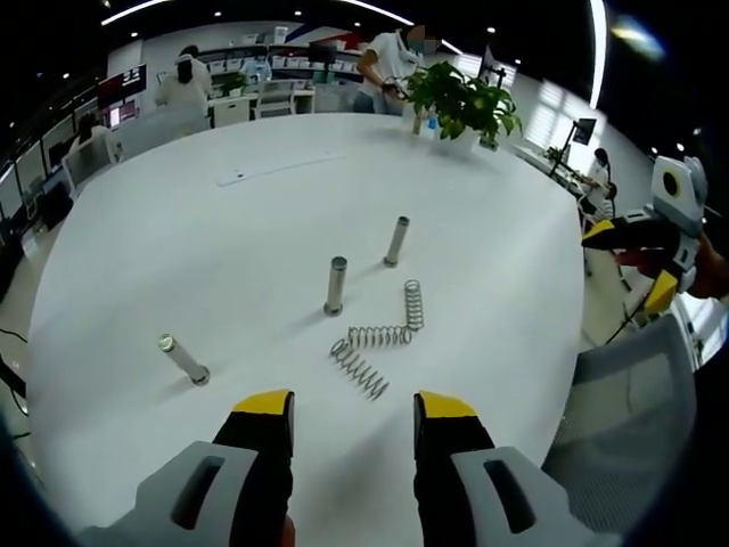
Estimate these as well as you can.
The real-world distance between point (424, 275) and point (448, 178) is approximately 37 centimeters.
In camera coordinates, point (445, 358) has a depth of 19 centimeters.
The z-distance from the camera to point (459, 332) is 22 centimeters.
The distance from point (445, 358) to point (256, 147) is 60 centimeters.
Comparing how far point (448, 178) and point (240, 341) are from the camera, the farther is point (448, 178).
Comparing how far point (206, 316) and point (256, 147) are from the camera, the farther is point (256, 147).
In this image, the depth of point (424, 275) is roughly 26 centimeters.
